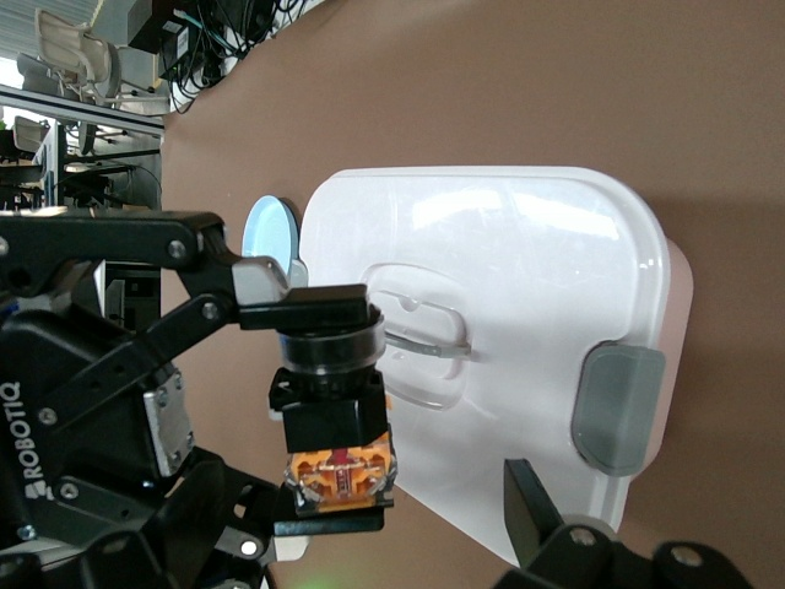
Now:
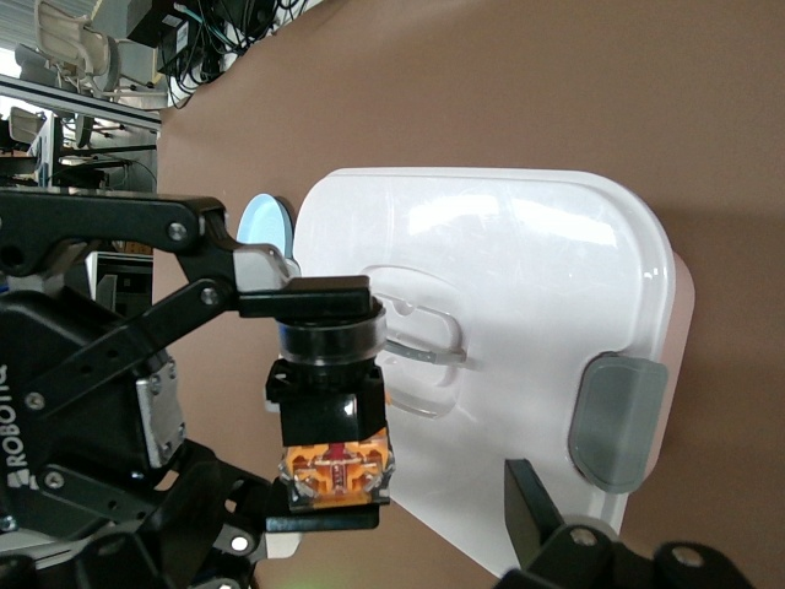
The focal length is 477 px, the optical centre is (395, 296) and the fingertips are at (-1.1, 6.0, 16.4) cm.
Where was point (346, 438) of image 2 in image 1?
[349, 443]
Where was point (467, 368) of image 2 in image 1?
[472, 361]
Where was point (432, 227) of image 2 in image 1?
[434, 224]
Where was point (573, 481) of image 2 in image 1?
[576, 467]
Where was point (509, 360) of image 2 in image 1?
[513, 351]
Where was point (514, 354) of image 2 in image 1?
[517, 345]
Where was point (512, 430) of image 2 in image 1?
[516, 419]
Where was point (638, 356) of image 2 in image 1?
[636, 344]
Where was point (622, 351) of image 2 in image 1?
[620, 340]
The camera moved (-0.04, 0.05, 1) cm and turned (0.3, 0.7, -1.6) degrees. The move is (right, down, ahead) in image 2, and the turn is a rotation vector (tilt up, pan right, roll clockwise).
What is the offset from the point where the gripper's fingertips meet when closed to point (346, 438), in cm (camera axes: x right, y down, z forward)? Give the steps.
Match in image 1: (349, 443)
Lens distortion: small
With the camera's turn undone = (349, 443) rotated by (-0.3, -0.7, 1.6) degrees = (339, 445)
Parallax in x = 339 - 346 = -7 px, too small to triangulate
Depth by eye ≈ 13.7 cm
Right of the camera = (x - centre x) · depth / focal length = (346 - 395) · 13.7 / 477 = -1.4 cm
Down from the camera = (y - centre y) · depth / focal length = (438 - 296) · 13.7 / 477 = 4.1 cm
From the fingertips = (right, down, depth) - fingertips = (-1.4, 4.1, 13.7) - (-1.1, 6.0, 16.4) = (-0.3, -1.9, -2.7) cm
Between the fingers? no
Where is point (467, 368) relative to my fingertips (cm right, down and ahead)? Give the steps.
Match in image 1: (472, 361)
Lens distortion: small
With the camera's turn undone = (472, 361) rotated by (-0.3, -0.7, 1.6) degrees = (464, 365)
Parallax in x = 464 - 467 = -3 px, too small to triangulate
Depth by eye ≈ 30.5 cm
Right of the camera = (x - centre x) · depth / focal length = (467 - 395) · 30.5 / 477 = 4.6 cm
Down from the camera = (y - centre y) · depth / focal length = (368 - 296) · 30.5 / 477 = 4.6 cm
From the fingertips = (right, down, depth) - fingertips = (4.6, 4.6, 30.5) - (-1.1, 6.0, 16.4) = (5.7, -1.4, 14.1) cm
Between the fingers? no
